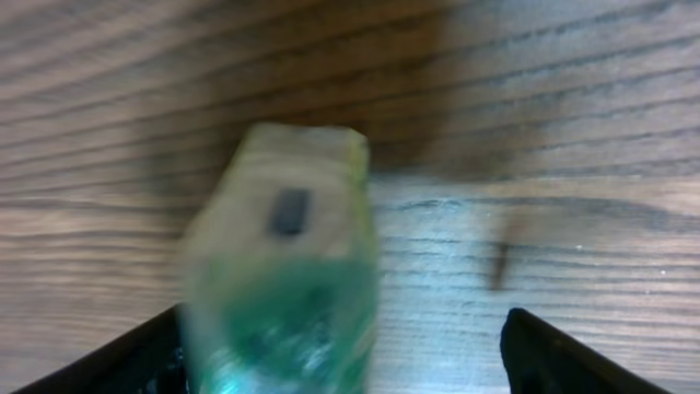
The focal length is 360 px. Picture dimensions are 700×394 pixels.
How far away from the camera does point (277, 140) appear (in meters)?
0.083

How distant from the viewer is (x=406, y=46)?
74mm

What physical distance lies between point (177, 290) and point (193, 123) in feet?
0.208

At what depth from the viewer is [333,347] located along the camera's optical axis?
64mm

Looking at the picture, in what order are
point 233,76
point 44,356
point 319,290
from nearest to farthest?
1. point 319,290
2. point 233,76
3. point 44,356

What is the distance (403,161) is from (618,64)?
48 millimetres

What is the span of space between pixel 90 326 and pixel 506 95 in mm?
169

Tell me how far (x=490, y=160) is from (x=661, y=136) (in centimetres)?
3.5

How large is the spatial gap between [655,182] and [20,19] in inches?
5.99

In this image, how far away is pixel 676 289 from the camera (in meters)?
0.095

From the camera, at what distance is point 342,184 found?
73mm

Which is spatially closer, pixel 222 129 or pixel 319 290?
pixel 319 290

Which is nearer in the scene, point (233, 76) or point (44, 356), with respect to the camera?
point (233, 76)

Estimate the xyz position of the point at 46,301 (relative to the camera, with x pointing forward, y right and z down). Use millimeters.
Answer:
(136, -118, 40)

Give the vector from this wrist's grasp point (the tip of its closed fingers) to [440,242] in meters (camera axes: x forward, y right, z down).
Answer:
(0.003, 0.025, -0.021)

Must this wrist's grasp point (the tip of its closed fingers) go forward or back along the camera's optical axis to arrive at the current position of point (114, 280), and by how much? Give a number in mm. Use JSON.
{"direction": "forward", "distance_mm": 29}

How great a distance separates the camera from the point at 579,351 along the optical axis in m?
0.068

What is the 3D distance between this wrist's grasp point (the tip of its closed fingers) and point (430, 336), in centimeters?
3.6

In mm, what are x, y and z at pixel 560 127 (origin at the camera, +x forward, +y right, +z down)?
(78, 46, -16)

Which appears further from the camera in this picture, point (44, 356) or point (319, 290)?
point (44, 356)

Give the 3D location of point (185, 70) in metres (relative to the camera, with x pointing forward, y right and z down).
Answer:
(0.083, -0.039, -0.030)

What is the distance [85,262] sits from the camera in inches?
4.78

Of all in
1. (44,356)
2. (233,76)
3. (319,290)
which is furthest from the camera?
(44,356)

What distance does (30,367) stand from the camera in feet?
0.532

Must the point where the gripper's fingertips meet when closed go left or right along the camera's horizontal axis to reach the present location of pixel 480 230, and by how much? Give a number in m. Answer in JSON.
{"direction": "right", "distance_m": 0.035}

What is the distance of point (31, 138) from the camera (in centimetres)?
9.9

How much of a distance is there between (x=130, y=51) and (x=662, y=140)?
12.2 cm
